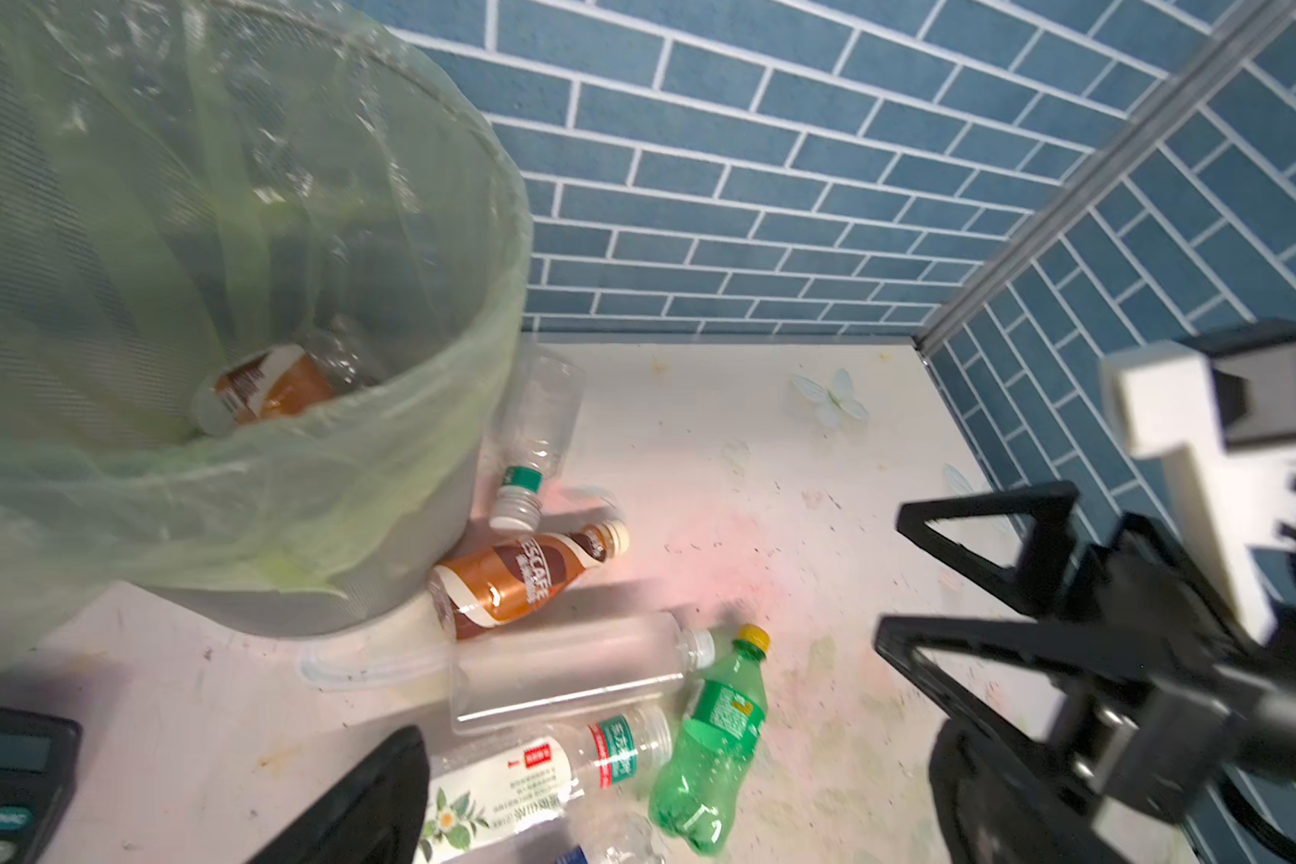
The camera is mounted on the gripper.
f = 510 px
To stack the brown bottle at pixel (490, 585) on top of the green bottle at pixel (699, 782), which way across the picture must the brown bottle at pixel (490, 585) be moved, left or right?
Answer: right
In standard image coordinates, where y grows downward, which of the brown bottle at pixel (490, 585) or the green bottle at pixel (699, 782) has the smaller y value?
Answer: the brown bottle
